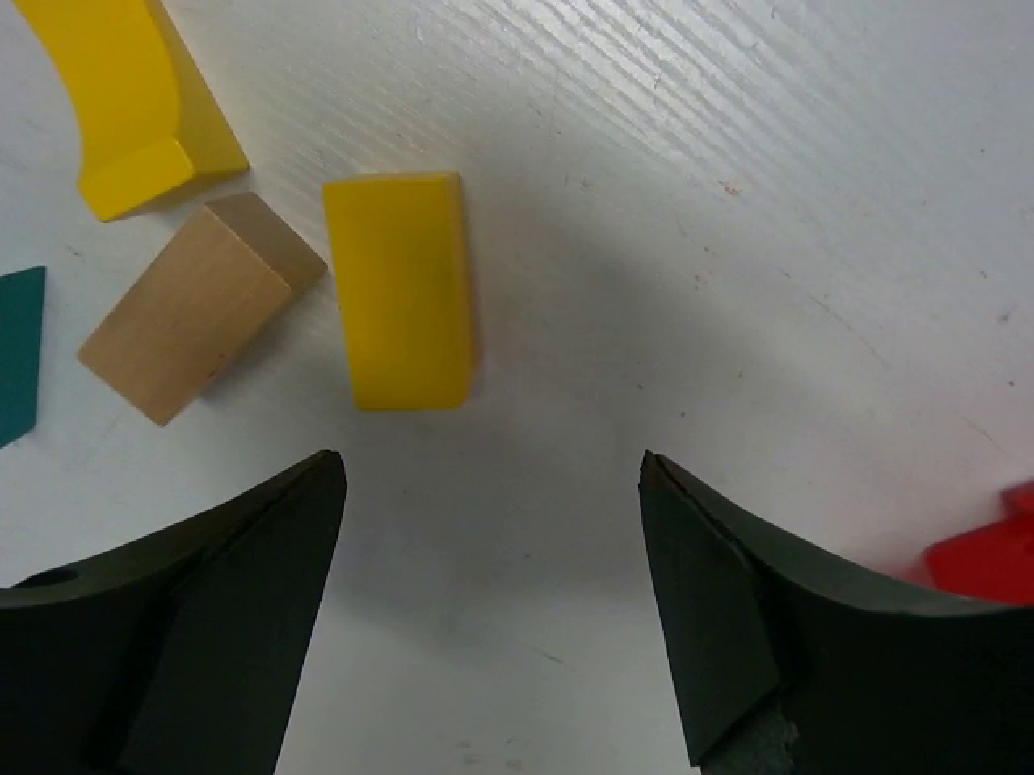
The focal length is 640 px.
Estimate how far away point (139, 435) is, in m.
0.176
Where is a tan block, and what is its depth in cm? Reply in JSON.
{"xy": [235, 265], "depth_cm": 13.1}
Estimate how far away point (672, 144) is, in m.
0.142
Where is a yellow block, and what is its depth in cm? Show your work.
Position in the image: (396, 225)
Endpoints: (391, 176), (413, 409)
Span in the image = √((413 - 391)² + (409 - 176)²) = 234 px
Physical span ≈ 4.9 cm
Depth = focal length · physical span / span in the image = 640 · 4.9 / 234 = 13.4 cm
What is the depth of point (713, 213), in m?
0.147
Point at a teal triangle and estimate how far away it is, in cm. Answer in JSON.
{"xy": [23, 286], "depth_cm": 15.3}
